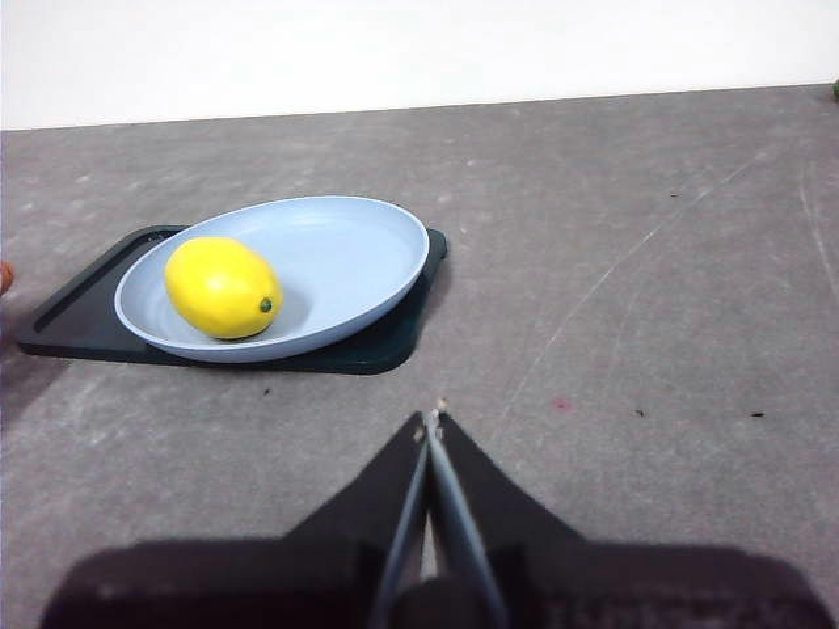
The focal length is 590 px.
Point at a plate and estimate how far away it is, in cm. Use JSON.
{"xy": [345, 256], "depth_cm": 42.5}
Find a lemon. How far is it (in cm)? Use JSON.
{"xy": [223, 287], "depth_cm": 32.8}
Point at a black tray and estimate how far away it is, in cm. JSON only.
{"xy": [74, 324], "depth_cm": 39.9}
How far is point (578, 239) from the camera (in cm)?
43.5
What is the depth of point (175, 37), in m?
0.747
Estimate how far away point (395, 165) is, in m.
0.596
